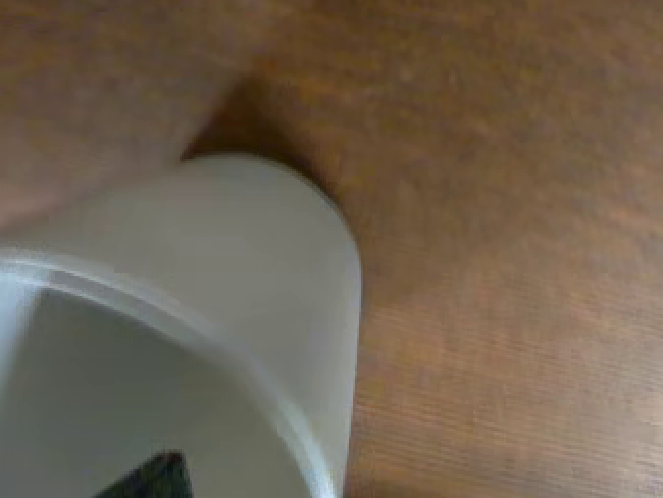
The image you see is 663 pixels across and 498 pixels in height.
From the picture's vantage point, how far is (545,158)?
0.477 feet

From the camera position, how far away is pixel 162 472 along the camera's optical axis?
0.090 meters

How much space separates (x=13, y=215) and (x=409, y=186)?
3.99 inches

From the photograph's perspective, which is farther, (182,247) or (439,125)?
(439,125)

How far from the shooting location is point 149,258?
0.092 metres

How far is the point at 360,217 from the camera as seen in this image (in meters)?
0.161

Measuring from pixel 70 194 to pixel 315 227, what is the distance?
0.070 metres

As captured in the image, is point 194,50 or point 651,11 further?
point 194,50

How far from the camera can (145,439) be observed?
15.0 cm

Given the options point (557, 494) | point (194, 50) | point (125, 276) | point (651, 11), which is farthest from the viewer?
point (557, 494)

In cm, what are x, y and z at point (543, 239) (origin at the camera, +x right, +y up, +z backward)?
(5.1, 0.2, -15.3)

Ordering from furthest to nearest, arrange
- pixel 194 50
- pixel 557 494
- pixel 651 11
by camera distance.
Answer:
pixel 557 494 > pixel 194 50 > pixel 651 11

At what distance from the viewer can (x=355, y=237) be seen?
0.537 ft

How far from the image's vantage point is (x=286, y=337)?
3.88 inches

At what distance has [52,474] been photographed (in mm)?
139

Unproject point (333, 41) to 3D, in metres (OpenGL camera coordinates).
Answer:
(0.001, 0.045, -0.147)

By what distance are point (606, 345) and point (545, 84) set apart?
6.8 centimetres

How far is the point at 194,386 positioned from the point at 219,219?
59mm

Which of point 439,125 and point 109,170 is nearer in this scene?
point 439,125

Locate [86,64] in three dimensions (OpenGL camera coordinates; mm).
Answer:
(-55, 42, -162)

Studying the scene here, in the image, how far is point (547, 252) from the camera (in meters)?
0.154

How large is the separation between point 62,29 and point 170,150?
3.4 centimetres

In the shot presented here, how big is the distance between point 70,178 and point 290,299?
91 millimetres
